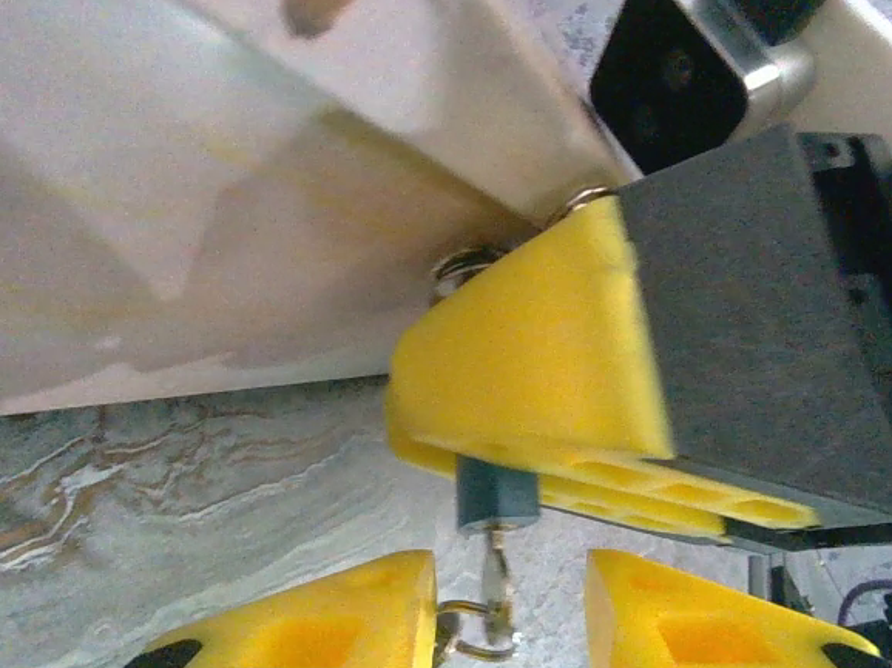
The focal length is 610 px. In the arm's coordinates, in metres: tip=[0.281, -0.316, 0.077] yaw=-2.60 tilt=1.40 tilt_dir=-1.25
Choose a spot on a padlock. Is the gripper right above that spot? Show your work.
Padlock: pixel (497, 494)
Going straight down, the gripper lands at: (509, 583)
Gap right in the picture ≈ -0.014 m
Gap up in the picture ≈ 0.004 m
Picture right, in the arm's axes = (cos(yaw), sin(yaw)) = (cos(-2.60), sin(-2.60)) = (-0.857, -0.516)
Picture up, in the arm's axes = (-sin(yaw), cos(yaw)) = (0.516, -0.857)
Move = gap right × picture right + gap up × picture up = -0.014 × (-0.857, -0.516) + 0.004 × (0.516, -0.857) = (0.014, 0.004) m
Target = tip + move = (0.281, -0.316) + (0.014, 0.004) = (0.295, -0.312) m
Distance to move = √(0.014² + 0.004²) = 0.015 m
Lined up (within 0.02 m)? 0.015 < 0.02, so yes
